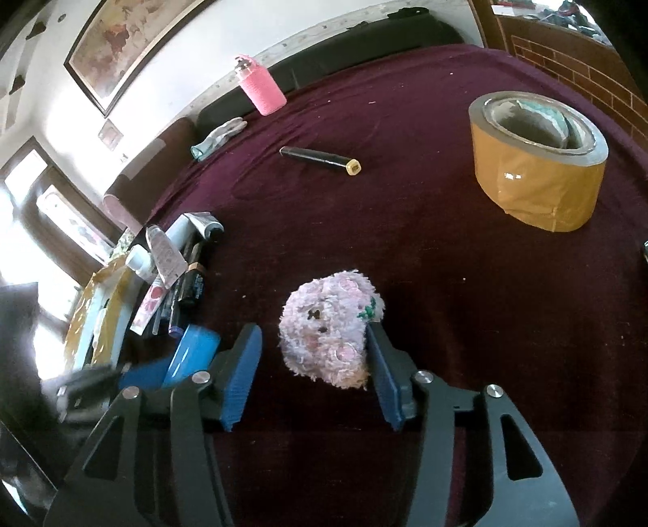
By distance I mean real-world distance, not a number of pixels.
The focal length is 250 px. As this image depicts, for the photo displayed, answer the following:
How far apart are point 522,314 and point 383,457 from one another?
9.0 centimetres

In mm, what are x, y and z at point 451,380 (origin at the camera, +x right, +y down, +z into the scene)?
(60, 49, 87)

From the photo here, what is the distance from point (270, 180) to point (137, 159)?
1.449 meters

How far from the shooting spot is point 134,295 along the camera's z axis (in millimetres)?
277

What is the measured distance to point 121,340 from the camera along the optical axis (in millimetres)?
234

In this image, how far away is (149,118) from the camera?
1.488 meters

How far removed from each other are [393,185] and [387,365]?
14.0 centimetres

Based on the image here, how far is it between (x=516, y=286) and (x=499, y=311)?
1.7 centimetres

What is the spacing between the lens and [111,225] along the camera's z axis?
232.8 centimetres

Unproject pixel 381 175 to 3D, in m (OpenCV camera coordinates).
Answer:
(0.057, -0.074, 0.189)

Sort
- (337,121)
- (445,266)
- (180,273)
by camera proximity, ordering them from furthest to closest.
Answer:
(337,121) > (180,273) > (445,266)

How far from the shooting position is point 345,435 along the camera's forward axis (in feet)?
0.307

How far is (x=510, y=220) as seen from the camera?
0.366 feet

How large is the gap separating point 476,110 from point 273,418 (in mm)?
220

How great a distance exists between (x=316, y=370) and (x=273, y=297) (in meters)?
0.076

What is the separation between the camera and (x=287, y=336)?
0.108 m

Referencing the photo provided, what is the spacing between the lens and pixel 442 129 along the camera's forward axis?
0.188 metres

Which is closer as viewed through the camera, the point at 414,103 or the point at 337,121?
the point at 414,103

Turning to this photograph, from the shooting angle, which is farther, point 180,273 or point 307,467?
point 180,273

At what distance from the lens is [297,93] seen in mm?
541

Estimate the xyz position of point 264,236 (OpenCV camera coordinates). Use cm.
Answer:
(-4.1, -2.5, 21.4)

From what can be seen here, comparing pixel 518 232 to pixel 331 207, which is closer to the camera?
pixel 518 232

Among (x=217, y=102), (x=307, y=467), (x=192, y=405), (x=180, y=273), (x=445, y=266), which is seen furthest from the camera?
(x=217, y=102)
